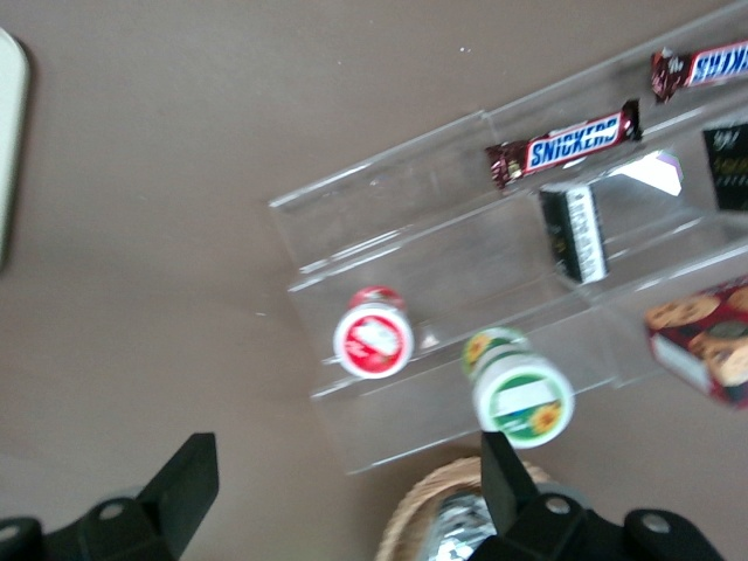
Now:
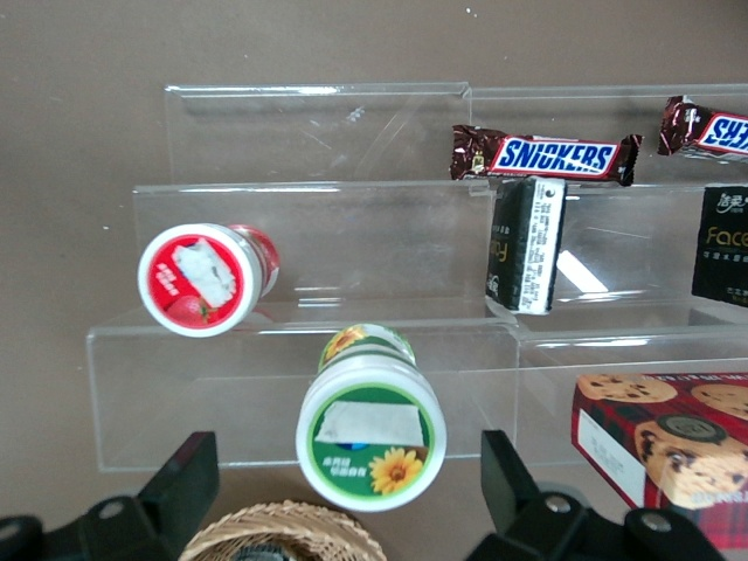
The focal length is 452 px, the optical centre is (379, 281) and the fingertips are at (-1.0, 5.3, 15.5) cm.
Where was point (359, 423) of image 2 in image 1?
[514, 400]
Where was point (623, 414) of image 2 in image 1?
[680, 334]
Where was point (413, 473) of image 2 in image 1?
[556, 416]
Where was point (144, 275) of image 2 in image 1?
[341, 350]
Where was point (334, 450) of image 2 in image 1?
[506, 418]
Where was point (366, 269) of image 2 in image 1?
[463, 284]
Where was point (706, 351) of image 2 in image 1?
[741, 259]
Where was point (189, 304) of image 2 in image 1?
[375, 359]
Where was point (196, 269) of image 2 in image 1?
[372, 337]
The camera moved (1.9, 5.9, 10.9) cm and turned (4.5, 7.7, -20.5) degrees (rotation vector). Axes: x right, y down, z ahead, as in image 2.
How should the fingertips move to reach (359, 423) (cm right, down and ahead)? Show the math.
In image 1: (514, 400)
Lens distortion: small
Without the rotation = (514, 400) rotated by (-4.5, -7.7, 20.5) degrees = (398, 464)
Shift in y = 464 − 423 = 41 px
Pixels from centre = 464 − 281 = 183 px
Depth = (focal length × move down − pixels from centre × move ahead) / shift = (452 × 5.9 − 183 × 10.9) / 41 = (2666.8 − 1994.7) / 41 = 672.1 / 41 = 16.4 cm
Right of the camera = (x − centre x) × depth / focal length = (359 − 379) × 16.4 / 452 = -0.7 cm
Down from the camera = (y − centre y) × depth / focal length = (423 − 281) × 16.4 / 452 = 5.2 cm
From the fingertips = (right, down, depth) − fingertips = (-0.7, 5.2, 16.4) − (-1.0, 5.3, 15.5) = (0.3, -0.1, 0.9) cm
Would closing now pinch that exact spot? maybe
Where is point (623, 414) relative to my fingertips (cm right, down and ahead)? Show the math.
In image 1: (680, 334)
Lens distortion: small
Without the rotation = (680, 334) rotated by (-4.5, -7.7, 20.5) degrees = (565, 452)
Shift in x = 565 − 623 = -58 px
Pixels from centre = 565 − 379 = 186 px
Depth = (focal length × move right − pixels from centre × move ahead) / shift = (452 × 1.9 − 186 × 10.9) / (-58) = (858.8 − 2027.4) / (-58) = -1168.6 / (-58) = 20.1 cm
Right of the camera = (x − centre x) × depth / focal length = (623 − 379) × 20.1 / 452 = 10.9 cm
Down from the camera = (y − centre y) × depth / focal length = (414 − 281) × 20.1 / 452 = 5.9 cm
From the fingertips = (right, down, depth) − fingertips = (10.9, 5.9, 20.1) − (-1.0, 5.3, 15.5) = (11.9, 0.6, 4.6) cm
Would closing now pinch that exact spot? no
